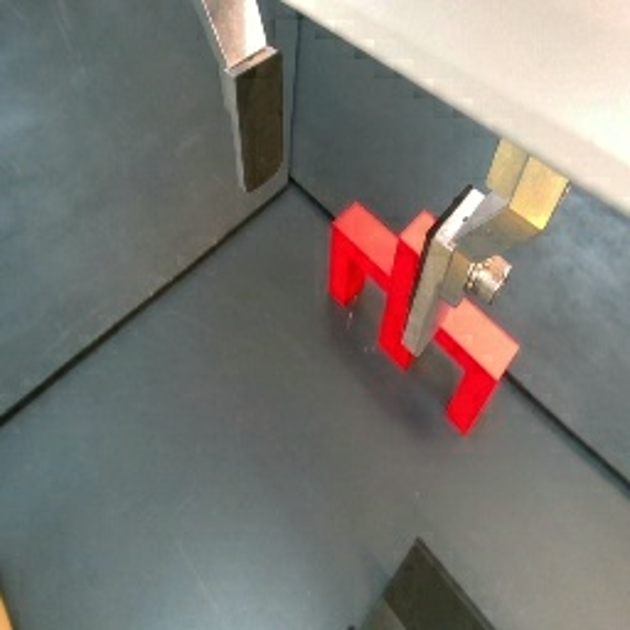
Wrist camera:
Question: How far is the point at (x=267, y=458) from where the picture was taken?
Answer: ~299 mm

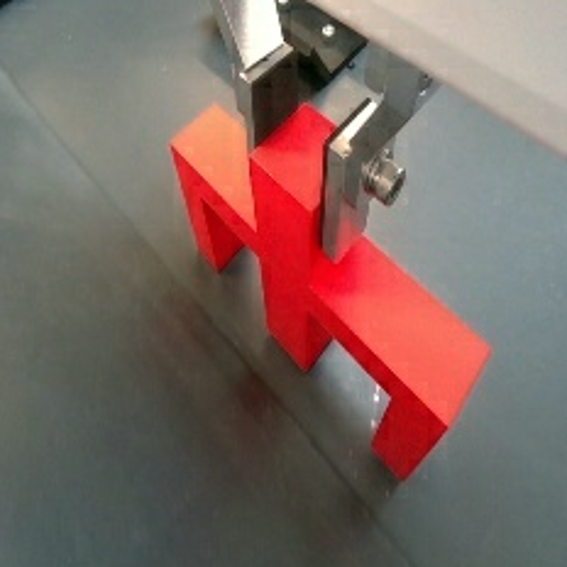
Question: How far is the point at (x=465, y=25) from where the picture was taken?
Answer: ~64 mm

